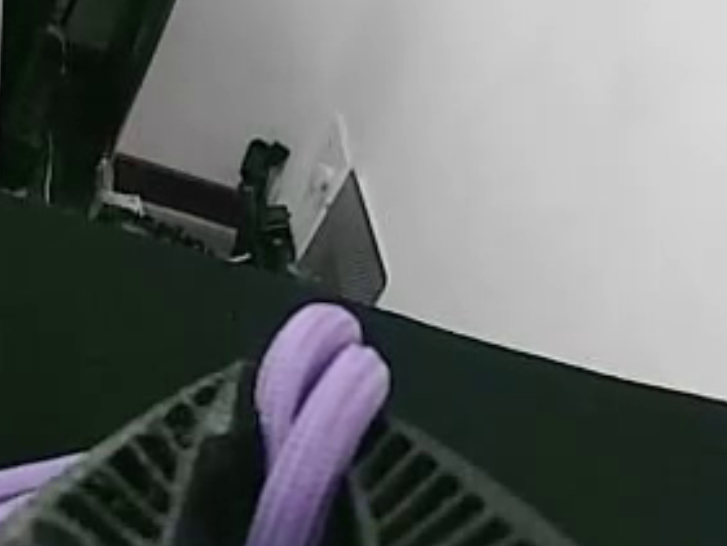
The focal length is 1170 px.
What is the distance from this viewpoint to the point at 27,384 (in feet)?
1.685

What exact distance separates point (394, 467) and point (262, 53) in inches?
79.88

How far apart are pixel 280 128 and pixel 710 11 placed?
123.8 centimetres

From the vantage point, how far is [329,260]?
5.839 feet

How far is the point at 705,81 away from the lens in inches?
39.59

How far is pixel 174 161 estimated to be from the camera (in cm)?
224.0

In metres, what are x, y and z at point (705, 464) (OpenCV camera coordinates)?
(0.198, 0.110, 0.686)

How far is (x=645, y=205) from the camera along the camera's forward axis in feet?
3.445

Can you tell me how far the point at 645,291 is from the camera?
102.2cm

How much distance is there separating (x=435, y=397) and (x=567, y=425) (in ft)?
0.272

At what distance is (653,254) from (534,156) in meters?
0.281

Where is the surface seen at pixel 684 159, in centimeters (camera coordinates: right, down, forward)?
(27.9, -9.9, 100.9)

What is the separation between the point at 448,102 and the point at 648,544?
3.286 feet

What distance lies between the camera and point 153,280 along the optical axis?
0.610 metres

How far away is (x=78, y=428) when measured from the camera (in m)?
0.504

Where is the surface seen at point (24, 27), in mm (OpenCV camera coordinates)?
(-583, -423, 1971)

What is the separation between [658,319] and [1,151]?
1440 millimetres

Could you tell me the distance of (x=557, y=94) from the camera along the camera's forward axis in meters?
1.251
